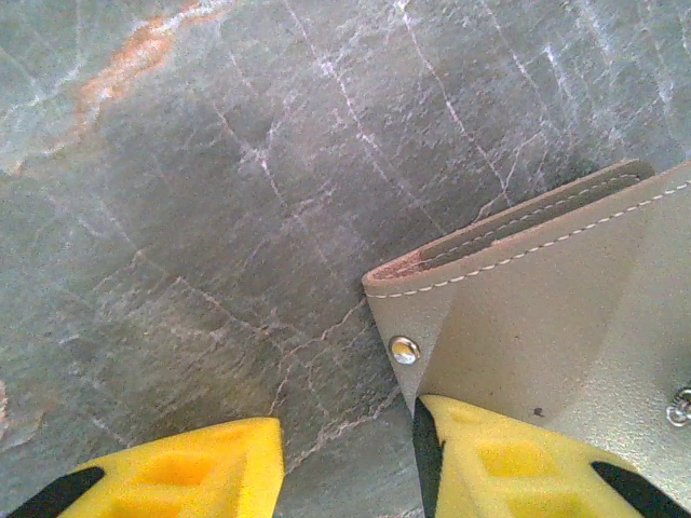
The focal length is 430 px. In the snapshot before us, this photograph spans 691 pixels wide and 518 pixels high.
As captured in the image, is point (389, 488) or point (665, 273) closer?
point (665, 273)

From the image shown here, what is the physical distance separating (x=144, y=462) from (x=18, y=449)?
30 millimetres

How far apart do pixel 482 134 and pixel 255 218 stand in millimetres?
52

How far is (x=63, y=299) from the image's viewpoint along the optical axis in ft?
0.244

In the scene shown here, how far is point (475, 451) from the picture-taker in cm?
6.8

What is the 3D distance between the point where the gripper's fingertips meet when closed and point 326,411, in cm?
0.5

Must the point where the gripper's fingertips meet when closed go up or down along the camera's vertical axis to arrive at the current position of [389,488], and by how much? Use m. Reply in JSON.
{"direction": "down", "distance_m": 0.022}

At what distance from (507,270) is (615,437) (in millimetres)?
48

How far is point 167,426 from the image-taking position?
0.085 m

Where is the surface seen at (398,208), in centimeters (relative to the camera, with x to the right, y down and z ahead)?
(1.2, -1.1, 9.0)

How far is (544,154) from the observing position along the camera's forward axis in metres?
0.097

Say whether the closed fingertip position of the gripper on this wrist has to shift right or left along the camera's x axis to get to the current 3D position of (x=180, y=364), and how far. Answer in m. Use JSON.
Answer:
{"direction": "left", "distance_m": 0.032}

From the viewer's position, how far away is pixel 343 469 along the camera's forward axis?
9.9 cm

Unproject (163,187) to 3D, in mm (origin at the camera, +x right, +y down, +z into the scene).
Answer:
(-32, -13, 75)

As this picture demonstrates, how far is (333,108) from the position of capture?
81 mm

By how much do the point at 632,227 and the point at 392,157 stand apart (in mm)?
46

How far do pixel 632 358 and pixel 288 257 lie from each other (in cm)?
7.2

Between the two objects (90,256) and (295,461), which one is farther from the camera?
(295,461)

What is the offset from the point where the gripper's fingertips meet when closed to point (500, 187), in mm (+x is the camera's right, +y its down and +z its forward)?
(35, -51, 2)

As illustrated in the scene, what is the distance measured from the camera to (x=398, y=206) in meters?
0.089

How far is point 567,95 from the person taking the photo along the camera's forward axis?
96mm

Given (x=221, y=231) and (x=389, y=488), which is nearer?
(x=221, y=231)

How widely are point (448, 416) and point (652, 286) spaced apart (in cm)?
4.6

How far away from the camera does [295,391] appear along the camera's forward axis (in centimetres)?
9.1

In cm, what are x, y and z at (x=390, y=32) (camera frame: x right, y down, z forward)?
(1.0, -4.4, 8.1)
